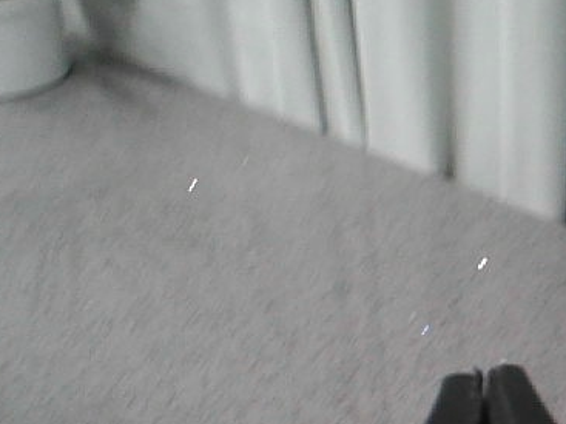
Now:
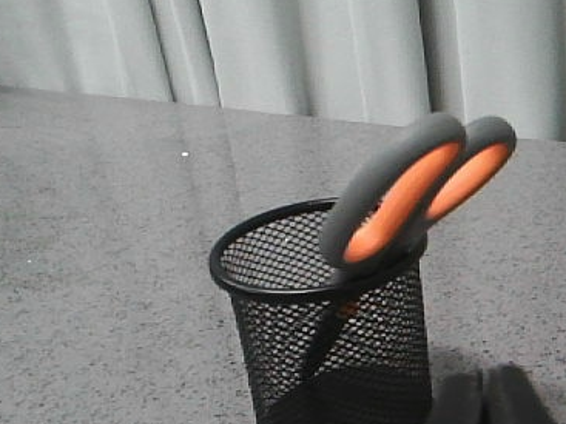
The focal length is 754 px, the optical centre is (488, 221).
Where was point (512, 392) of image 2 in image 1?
on the gripper
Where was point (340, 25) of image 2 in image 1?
[489, 106]
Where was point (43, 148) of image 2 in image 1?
[208, 194]
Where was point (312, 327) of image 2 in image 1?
out of view
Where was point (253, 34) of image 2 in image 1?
[405, 98]
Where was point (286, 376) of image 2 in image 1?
out of view
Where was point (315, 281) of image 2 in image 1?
out of view
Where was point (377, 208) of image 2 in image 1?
out of view
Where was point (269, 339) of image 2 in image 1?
out of view
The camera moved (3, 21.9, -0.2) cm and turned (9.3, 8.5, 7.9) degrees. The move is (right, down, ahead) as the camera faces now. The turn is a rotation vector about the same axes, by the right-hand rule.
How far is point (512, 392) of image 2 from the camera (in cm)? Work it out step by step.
Same point in image 1: it moves with the camera, so can't triangulate
Depth: about 10.3 cm
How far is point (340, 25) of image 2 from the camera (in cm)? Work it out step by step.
Same point in image 1: (489, 106)
Lens distortion: small
With the camera's turn undone = (489, 106) rotated by (-9.3, -8.5, -7.9) degrees = (370, 237)
Disparity in y = 237 - 25 = 212 px
Pixels from centre = 237 - 221 = 16 px
Depth = (focal length * move down - pixels from centre * move ahead) / disparity = (754 * 21.9 - 16 * (-0.2)) / 212 = (16512.6 - (-3.2)) / 212 = 16515.8 / 212 = 77.9 cm
